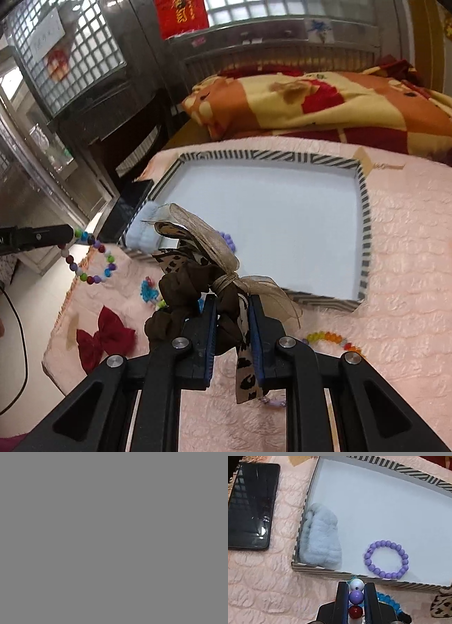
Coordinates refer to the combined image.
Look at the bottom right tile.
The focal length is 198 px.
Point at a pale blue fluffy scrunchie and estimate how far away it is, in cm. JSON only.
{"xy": [322, 538], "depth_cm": 24.1}
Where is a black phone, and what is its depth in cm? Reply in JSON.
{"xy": [250, 505], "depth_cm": 26.6}
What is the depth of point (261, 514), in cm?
26.6
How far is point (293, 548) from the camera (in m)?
0.268
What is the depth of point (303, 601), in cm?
24.2
